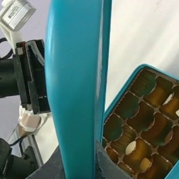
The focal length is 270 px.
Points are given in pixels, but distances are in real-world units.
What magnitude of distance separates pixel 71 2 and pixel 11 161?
63.9cm

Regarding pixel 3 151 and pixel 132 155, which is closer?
pixel 132 155

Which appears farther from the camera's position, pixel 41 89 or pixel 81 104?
pixel 41 89

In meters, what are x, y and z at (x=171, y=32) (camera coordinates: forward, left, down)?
(0.517, -0.151, -0.105)

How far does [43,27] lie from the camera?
0.899 metres

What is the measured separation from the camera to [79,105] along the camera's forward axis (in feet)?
0.224

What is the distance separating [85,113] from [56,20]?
2.4cm

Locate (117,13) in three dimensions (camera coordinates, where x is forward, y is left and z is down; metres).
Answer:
(0.749, -0.075, -0.202)

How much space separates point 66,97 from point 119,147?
360 millimetres

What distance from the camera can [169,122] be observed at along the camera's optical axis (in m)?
0.352

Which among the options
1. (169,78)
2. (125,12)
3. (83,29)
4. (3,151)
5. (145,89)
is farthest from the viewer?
(125,12)

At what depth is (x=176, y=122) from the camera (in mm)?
336

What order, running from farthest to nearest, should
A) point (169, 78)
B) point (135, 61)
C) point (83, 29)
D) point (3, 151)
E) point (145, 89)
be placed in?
point (3, 151) → point (135, 61) → point (145, 89) → point (169, 78) → point (83, 29)

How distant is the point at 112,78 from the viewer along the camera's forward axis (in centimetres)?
60.3

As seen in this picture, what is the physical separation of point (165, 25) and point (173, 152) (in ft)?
0.980

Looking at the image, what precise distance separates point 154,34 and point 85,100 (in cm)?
51.7

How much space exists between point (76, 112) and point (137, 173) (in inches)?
12.19

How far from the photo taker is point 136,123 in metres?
0.406

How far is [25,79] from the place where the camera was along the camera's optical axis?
0.379 m

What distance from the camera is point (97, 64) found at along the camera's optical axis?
0.210 ft

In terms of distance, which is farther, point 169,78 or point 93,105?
point 169,78

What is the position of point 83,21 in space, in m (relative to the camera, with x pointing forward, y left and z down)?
(0.062, 0.001, -0.015)

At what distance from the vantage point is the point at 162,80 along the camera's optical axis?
1.289ft
